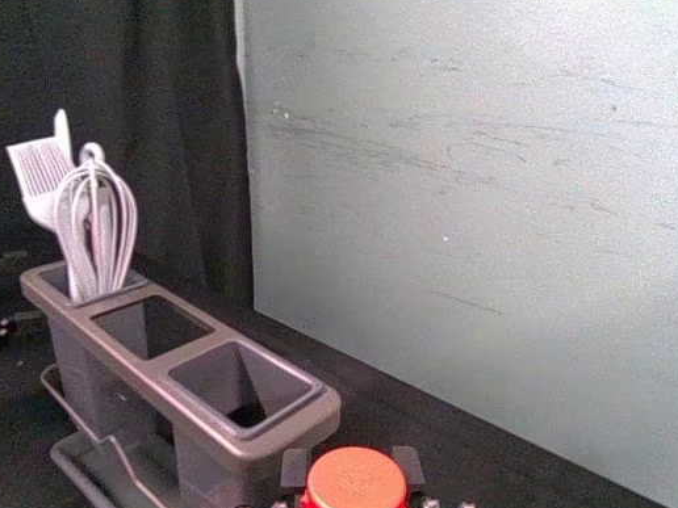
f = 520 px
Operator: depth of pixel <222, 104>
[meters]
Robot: 0.915 m.
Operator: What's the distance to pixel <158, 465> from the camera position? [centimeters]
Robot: 38.3 cm.
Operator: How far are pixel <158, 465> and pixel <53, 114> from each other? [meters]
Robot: 0.651 m.
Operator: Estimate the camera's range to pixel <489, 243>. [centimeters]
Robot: 75.1 cm.
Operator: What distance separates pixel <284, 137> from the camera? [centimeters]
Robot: 92.4 cm.
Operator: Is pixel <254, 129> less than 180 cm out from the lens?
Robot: Yep.
